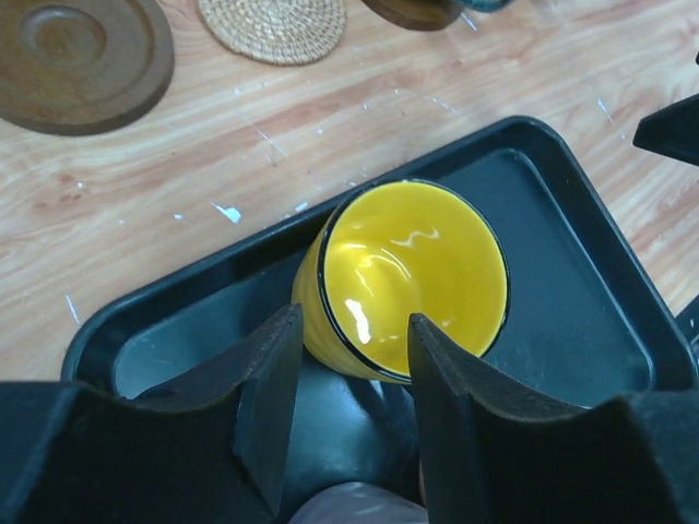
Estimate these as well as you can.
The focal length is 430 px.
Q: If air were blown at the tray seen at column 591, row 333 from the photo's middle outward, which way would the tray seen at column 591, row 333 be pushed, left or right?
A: right
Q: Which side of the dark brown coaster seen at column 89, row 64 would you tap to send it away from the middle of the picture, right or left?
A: right
